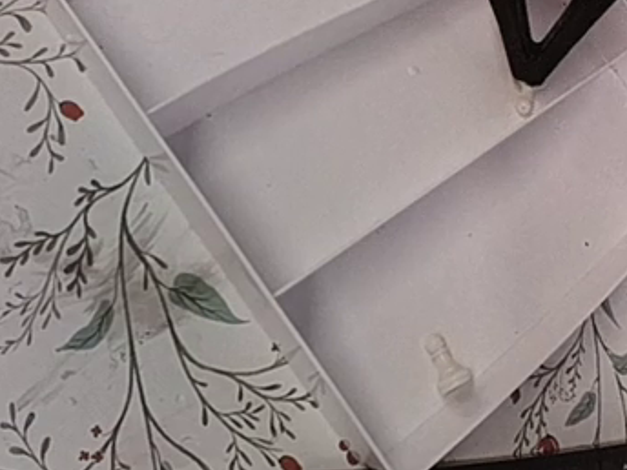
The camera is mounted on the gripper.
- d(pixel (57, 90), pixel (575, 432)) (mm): 277
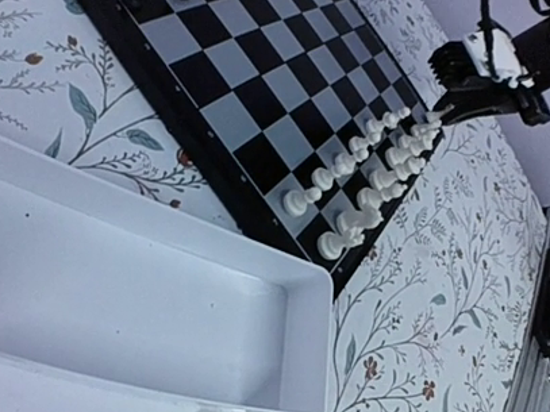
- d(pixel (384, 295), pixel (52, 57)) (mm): 276
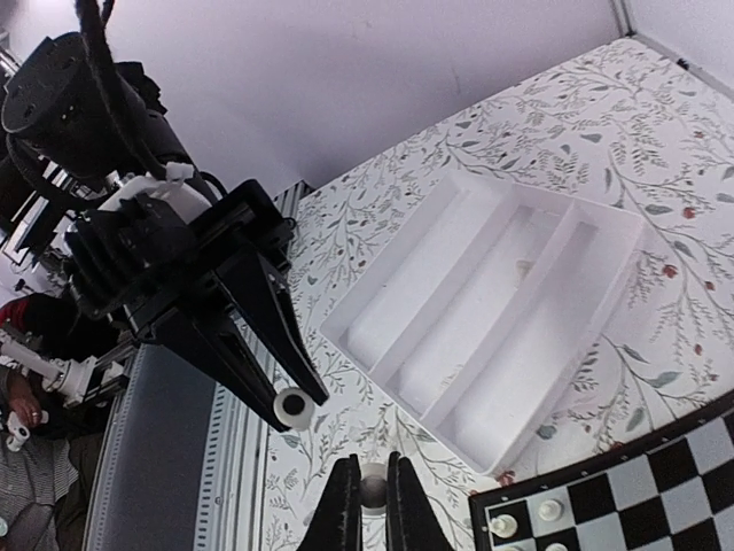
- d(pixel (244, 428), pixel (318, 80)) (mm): 582
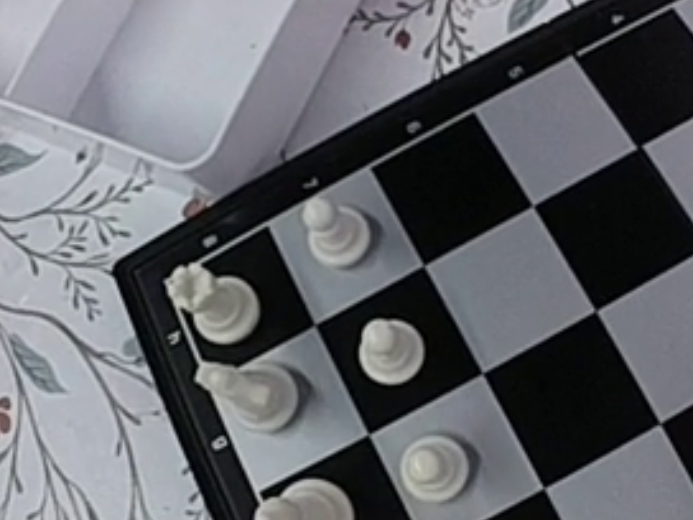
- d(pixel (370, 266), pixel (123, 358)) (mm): 82
